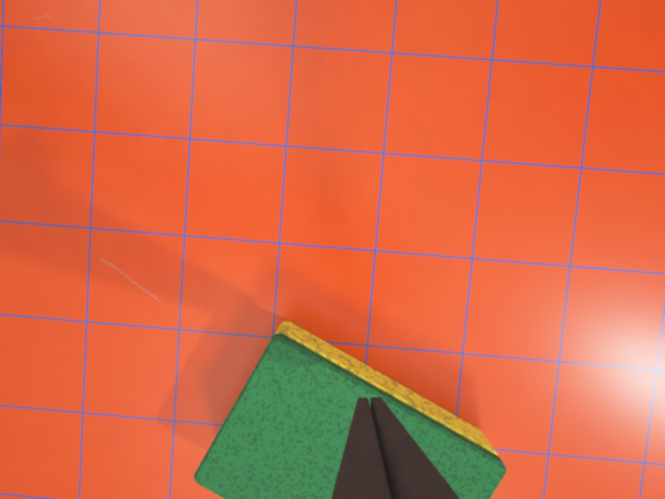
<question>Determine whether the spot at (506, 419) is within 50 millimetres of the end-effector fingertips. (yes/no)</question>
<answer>no</answer>
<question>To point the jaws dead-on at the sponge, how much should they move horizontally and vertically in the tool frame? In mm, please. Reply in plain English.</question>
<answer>Needs 16 millimetres left and 14 millimetres down to point at the sponge.</answer>
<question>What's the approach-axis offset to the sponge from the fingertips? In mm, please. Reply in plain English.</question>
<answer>That'd be 20 millimetres.</answer>
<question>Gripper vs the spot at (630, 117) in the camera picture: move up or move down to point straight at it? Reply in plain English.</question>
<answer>It has to go up to point at the spot at (630, 117).</answer>
